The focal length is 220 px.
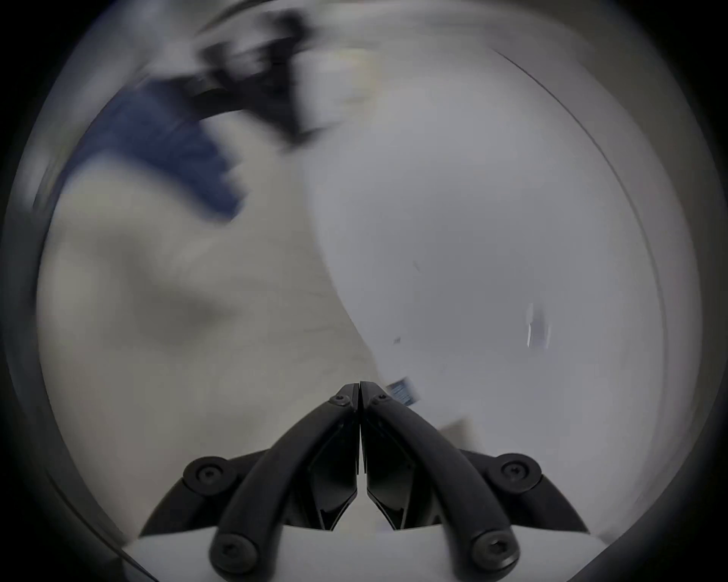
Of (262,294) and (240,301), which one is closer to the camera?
(240,301)

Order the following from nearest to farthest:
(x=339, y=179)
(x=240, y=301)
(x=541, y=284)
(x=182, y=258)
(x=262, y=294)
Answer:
1. (x=182, y=258)
2. (x=240, y=301)
3. (x=262, y=294)
4. (x=541, y=284)
5. (x=339, y=179)

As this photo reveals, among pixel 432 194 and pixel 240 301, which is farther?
pixel 432 194

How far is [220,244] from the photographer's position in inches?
18.68

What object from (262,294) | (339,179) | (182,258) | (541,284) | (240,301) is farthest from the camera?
(339,179)

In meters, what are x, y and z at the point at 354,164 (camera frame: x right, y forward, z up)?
(-0.064, 1.287, 0.855)

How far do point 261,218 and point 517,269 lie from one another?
4.347ft

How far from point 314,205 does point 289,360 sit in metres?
1.120

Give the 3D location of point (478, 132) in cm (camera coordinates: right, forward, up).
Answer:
(79.2, 108.7, 110.3)

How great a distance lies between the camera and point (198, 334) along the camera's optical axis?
317mm

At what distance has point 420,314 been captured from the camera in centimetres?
116.0

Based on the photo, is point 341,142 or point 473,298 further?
point 341,142

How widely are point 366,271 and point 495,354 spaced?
2.933 ft

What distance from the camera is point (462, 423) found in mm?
1068

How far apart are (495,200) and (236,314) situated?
1384mm

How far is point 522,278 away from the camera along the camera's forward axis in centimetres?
102.1

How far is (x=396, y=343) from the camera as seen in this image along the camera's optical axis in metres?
1.186

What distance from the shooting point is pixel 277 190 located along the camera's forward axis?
43.62 inches

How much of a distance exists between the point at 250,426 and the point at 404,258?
1.074 m

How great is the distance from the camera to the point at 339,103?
135.5cm

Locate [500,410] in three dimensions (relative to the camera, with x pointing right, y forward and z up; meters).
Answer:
(0.834, 1.017, -0.725)

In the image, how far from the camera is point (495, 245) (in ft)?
3.502

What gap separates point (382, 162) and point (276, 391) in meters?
1.381
